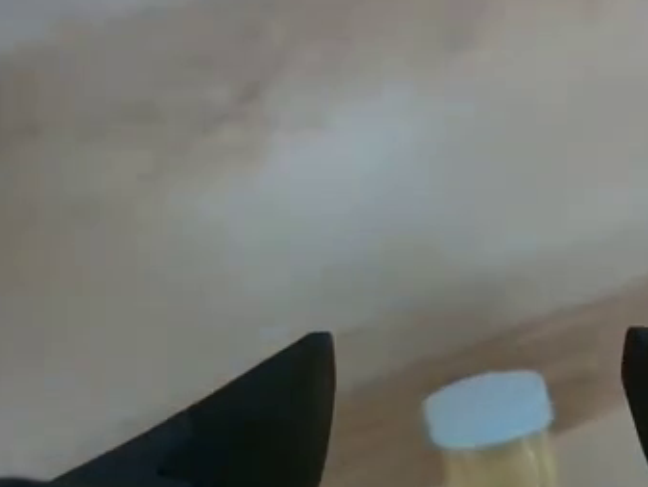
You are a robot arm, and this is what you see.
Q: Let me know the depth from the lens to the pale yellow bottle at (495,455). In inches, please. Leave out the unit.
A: 5.1
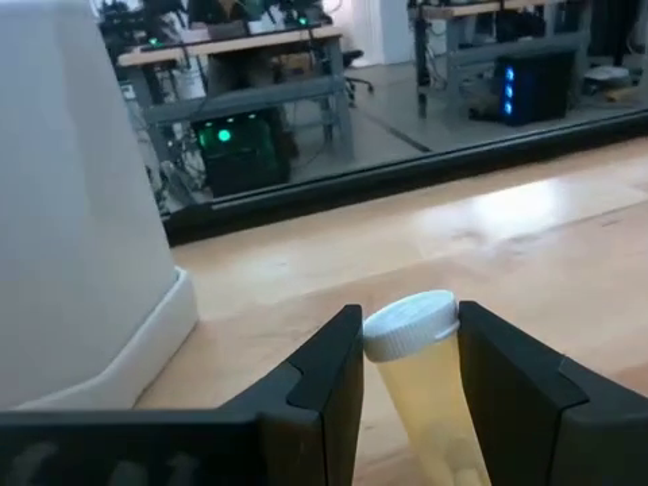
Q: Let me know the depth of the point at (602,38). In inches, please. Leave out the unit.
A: 154.7
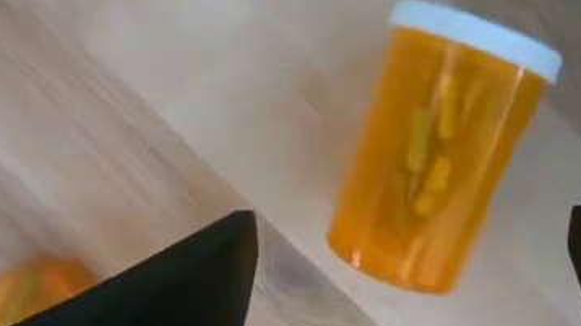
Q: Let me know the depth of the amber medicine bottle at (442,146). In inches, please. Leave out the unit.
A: 4.9
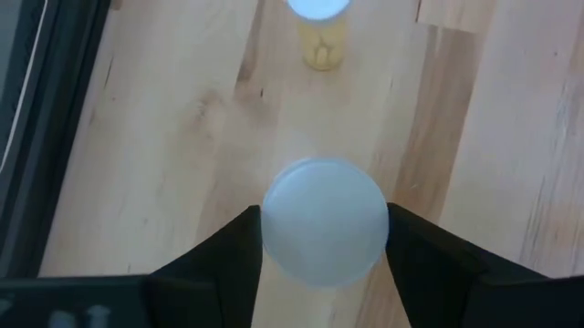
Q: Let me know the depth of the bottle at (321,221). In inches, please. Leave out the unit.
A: 4.1
